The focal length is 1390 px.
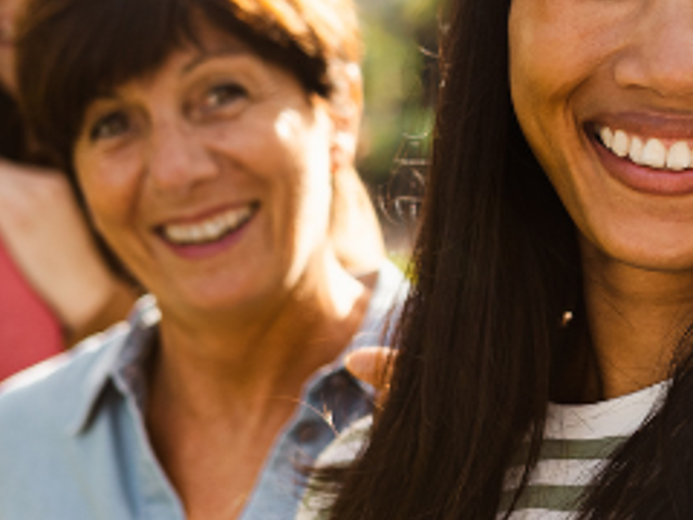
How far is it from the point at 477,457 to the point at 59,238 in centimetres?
192

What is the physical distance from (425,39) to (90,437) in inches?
34.6

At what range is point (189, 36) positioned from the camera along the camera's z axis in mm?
2329

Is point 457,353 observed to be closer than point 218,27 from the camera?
Yes

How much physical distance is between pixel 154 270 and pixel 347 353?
1.32 feet

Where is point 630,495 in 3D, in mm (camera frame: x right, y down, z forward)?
(284, 237, 1376)

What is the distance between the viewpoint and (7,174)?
11.3 feet

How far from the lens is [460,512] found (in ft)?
4.93

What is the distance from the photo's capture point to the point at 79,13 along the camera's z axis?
2379 mm

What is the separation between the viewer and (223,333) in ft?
7.95

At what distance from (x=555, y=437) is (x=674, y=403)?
0.59 feet

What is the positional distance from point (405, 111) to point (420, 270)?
472 mm

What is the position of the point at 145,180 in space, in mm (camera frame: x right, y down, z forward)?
(-322, -133, 2397)

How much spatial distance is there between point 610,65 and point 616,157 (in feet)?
0.33

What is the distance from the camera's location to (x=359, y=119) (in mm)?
2643

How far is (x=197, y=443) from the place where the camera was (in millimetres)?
2464

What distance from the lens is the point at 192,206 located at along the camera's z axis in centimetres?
236

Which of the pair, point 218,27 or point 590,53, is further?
point 218,27

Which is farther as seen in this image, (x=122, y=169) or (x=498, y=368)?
(x=122, y=169)

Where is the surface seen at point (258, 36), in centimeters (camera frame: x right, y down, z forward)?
(-14, -37, 235)

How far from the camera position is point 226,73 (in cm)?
236
